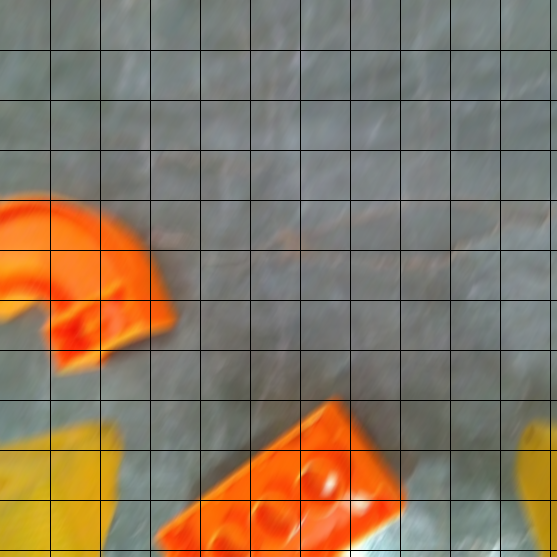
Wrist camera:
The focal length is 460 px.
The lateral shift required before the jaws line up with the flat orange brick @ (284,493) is 9mm left.
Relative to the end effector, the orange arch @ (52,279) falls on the left.
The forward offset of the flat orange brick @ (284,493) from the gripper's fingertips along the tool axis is 13mm.
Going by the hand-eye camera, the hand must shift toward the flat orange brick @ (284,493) down.
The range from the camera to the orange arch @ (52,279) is 144mm.
